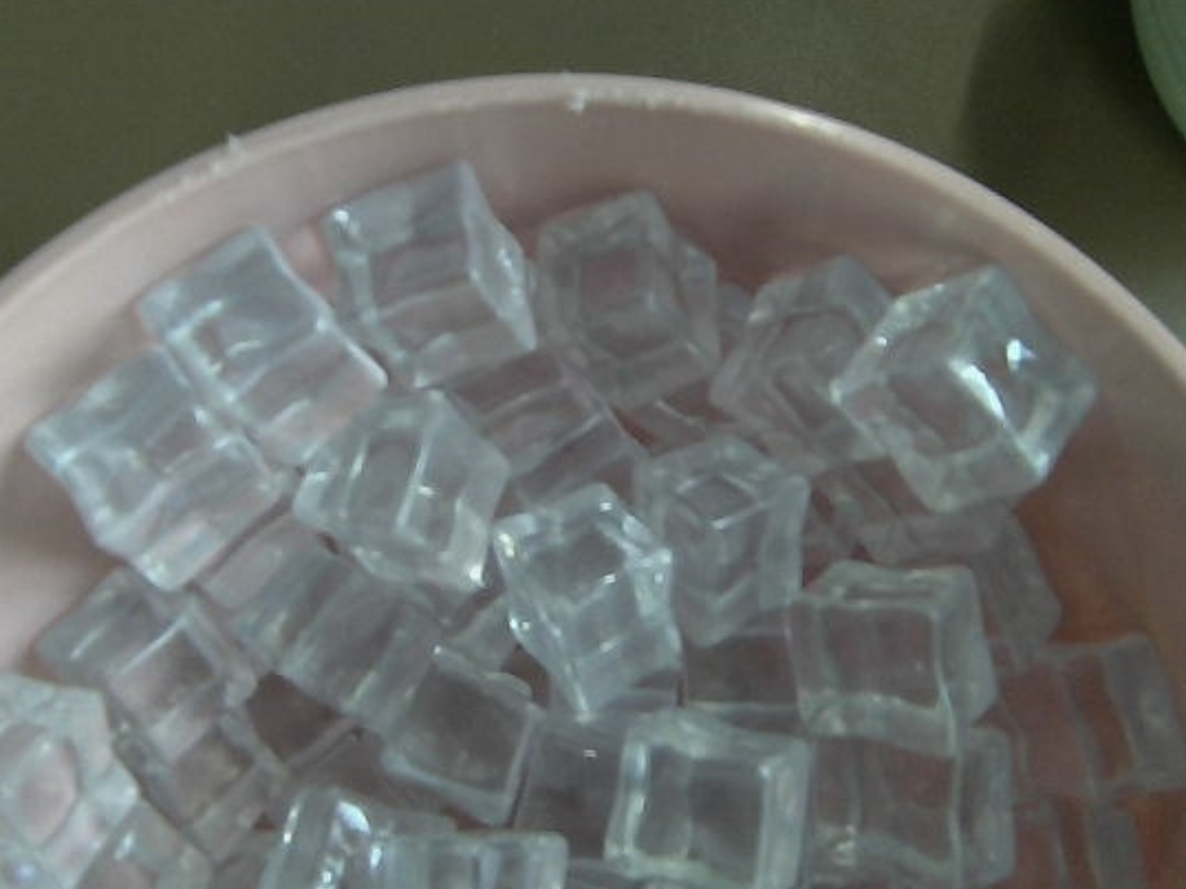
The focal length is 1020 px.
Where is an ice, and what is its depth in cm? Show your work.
Location: (166, 484)
Endpoints: (93, 385), (218, 553)
Size in the image = √((218 − 93)² + (553 − 385)²) = 209 px
Actual size ≈ 3.0 cm
Distance = focal length × actual size ÷ size in the image = 1020 × 3.0 ÷ 209 = 14.6 cm
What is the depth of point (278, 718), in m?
0.169
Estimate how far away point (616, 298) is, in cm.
14.8
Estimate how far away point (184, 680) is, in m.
0.158
